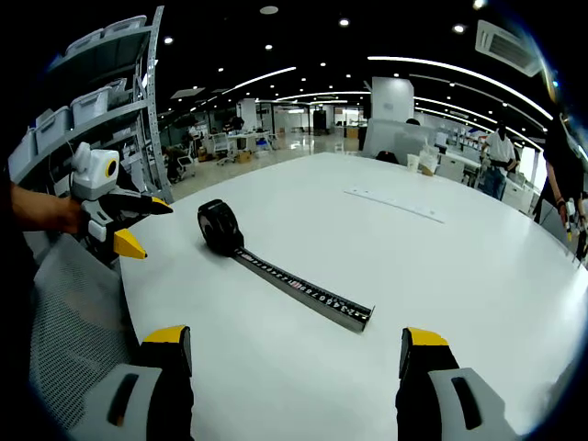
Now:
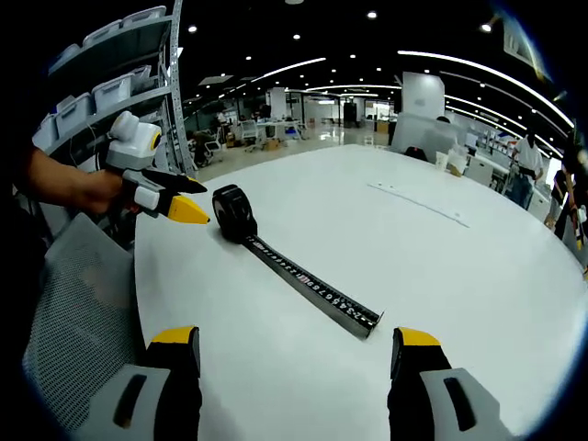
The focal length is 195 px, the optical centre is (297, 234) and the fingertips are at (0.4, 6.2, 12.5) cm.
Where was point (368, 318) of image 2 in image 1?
[361, 313]
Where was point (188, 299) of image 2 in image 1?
[181, 310]
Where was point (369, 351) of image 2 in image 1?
[366, 343]
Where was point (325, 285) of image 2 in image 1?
[317, 288]
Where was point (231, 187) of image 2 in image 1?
[217, 202]
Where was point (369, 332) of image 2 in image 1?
[364, 325]
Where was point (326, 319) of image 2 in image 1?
[320, 318]
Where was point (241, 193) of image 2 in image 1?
[226, 207]
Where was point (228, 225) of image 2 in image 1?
[215, 239]
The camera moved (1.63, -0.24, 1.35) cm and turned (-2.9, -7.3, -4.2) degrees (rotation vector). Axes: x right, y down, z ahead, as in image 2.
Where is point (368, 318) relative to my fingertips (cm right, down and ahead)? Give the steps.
In image 1: (361, 313)
Lens distortion: too large to triangulate
Estimated depth ≈ 17.4 cm
Right of the camera ≈ 7.2 cm
Down from the camera ≈ 8.5 cm
From the fingertips = (right, down, depth) - fingertips = (7.2, 8.5, 17.4) - (0.4, 6.2, 12.5) = (6.8, 2.3, 4.9) cm
Would closing now pinch that exact spot? no
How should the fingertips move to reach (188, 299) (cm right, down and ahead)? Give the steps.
In image 1: (181, 310)
Lens distortion: too large to triangulate
Estimated depth ≈ 21.6 cm
Right of the camera ≈ -14.2 cm
Down from the camera ≈ 8.6 cm
From the fingertips = (right, down, depth) - fingertips = (-14.2, 8.6, 21.6) - (0.4, 6.2, 12.5) = (-14.6, 2.4, 9.1) cm
Would closing now pinch that exact spot? no
